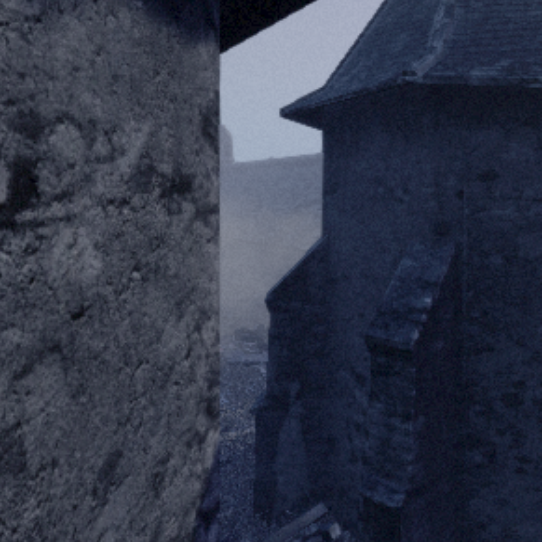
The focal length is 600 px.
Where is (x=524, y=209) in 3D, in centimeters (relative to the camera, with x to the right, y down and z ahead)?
(330, -80, 735)

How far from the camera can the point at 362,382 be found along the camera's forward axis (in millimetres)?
9524

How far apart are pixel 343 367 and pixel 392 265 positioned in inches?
88.2

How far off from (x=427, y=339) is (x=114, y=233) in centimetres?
561

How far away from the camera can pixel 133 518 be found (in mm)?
2667

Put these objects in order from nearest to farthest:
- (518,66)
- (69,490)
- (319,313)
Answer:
(69,490), (518,66), (319,313)

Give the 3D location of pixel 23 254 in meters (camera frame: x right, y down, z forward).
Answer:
(-0.72, -0.06, 1.89)

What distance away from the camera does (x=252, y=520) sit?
10.5 meters

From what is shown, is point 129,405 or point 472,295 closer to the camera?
point 129,405

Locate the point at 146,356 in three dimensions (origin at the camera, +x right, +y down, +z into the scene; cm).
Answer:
(-51, 35, 270)

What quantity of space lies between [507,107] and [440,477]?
4.85 metres

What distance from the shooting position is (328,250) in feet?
33.3

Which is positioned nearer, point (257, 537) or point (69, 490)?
point (69, 490)

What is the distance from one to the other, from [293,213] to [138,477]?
119 feet

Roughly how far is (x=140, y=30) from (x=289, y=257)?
32.9m

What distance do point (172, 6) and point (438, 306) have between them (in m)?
5.62

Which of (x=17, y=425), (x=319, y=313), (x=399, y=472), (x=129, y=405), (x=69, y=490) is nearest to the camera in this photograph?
(x=17, y=425)

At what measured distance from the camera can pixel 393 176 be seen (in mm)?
8386

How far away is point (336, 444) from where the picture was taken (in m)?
10.4

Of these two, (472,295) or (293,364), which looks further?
(293,364)

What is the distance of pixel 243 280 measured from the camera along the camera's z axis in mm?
41708

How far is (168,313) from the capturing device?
114 inches

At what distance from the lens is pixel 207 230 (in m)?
3.31
